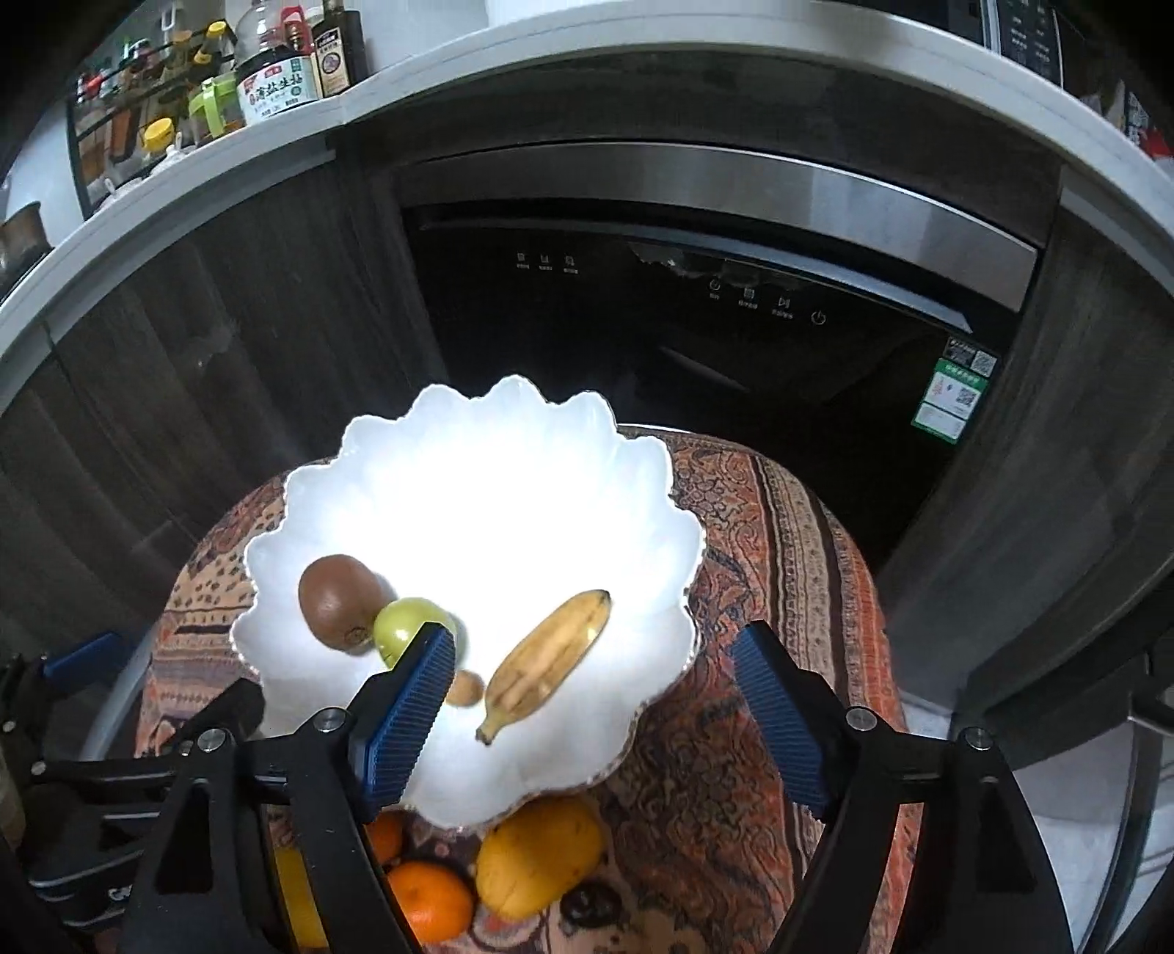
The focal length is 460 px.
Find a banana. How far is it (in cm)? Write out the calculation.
Position in the image: (560, 641)
Endpoints: (518, 645), (561, 682)
Size in pixels = √((561 − 518)² + (682 − 645)²) = 57 px
Actual size ≈ 3.0 cm
Distance from the camera = focal length × actual size / size in pixels = 460 × 3.0 / 57 = 24.2 cm
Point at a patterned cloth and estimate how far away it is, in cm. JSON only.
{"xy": [706, 859], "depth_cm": 17.2}
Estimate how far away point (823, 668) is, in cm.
23.2
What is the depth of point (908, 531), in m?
0.37
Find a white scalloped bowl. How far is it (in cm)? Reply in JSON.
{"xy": [499, 505], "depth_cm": 31.4}
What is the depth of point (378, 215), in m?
0.42
